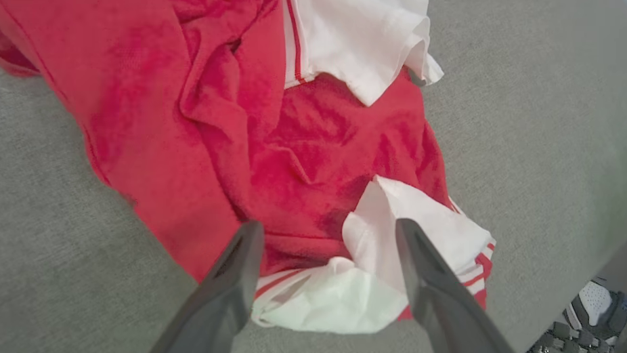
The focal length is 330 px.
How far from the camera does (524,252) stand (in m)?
0.23

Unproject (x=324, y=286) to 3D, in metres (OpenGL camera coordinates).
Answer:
(0.004, -0.043, -0.129)

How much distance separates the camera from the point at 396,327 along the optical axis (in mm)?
193

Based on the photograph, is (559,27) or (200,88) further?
(559,27)

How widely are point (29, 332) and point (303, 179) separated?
141mm

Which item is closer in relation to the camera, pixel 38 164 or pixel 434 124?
pixel 38 164

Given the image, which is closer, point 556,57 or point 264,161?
point 264,161

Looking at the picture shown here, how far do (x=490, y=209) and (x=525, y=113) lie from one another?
0.298 ft

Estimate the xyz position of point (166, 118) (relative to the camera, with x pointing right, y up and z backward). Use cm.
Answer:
(-5.5, 2.2, -12.9)

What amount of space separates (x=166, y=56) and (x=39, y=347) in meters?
0.14

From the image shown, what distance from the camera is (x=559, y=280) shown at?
242 millimetres

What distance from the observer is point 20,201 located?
16.1 centimetres

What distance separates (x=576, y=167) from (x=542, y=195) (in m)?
0.05

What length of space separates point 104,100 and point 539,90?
30.4 cm

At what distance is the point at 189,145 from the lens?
0.13 metres

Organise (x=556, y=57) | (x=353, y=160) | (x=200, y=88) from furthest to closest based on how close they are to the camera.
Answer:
(x=556, y=57), (x=353, y=160), (x=200, y=88)

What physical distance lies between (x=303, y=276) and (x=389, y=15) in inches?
5.66

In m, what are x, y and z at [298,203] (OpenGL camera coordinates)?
(-0.007, -0.013, -0.165)

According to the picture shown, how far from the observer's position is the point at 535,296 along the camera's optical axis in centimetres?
23.2

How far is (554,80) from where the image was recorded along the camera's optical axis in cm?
27.3

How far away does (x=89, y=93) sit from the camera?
0.12m

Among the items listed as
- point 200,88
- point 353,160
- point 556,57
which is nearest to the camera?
point 200,88

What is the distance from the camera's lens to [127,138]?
0.13 m
